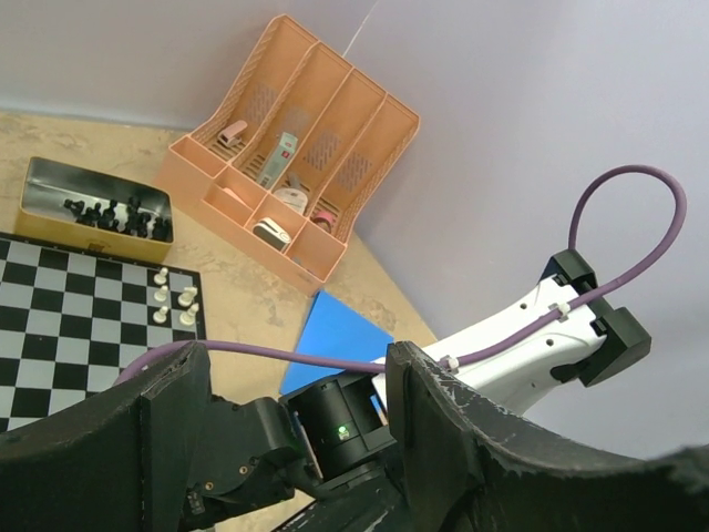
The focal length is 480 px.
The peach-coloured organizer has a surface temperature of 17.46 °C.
<question>What depth would a depth sensor at the camera report for the blue flat square near (340, 334)? Give it in cm.</question>
<answer>About 79.4 cm.</answer>
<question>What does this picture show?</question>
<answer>A robot's wrist camera looks past dark gripper fingers at a table with a chessboard, chess pieces in a tin, a peach-coloured organizer and part of a white and black robot arm.</answer>
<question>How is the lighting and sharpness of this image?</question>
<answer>The scene is evenly lit and mostly clear, though the image is a little soft and grainy.</answer>
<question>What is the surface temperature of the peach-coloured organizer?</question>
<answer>Its surface temperature is 17.46 °C.</answer>
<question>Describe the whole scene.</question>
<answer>A black and white chessboard with a few white pieces near one edge sits on a beige table, next to an open metal tin holding black pieces. A peach organizer with several compartments holds small items near the wall, and a blue flat sheet lies in front of it. Dark gripper fingers fill the bottom of the view, and a white and black robot arm with a purple cable reaches across the right side.</answer>
<question>Along the viewing direction, how far away is the point at (476, 67)? Give it in cm.</question>
<answer>About 91.2 cm.</answer>
<question>I need the actual distance from the blue flat square near (340, 334) to the point at (586, 335), not the on-screen one. Give it in cm.</question>
<answer>About 48.1 cm.</answer>
